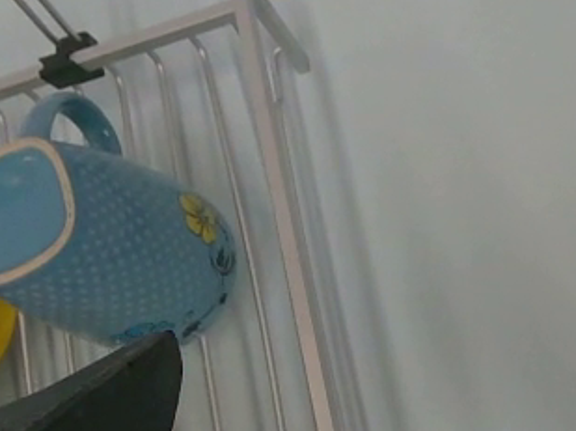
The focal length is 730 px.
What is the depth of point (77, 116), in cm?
32.6
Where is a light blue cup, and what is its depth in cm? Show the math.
Pixel: (88, 239)
Edges: (29, 314), (151, 172)
Size in pixels = √((151 − 29)² + (314 − 172)²) = 187 px
True size ≈ 7.3 cm
Distance from the camera = focal length × true size / size in pixels = 730 × 7.3 / 187 = 28.5 cm
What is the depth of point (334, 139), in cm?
40.2
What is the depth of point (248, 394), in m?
0.381
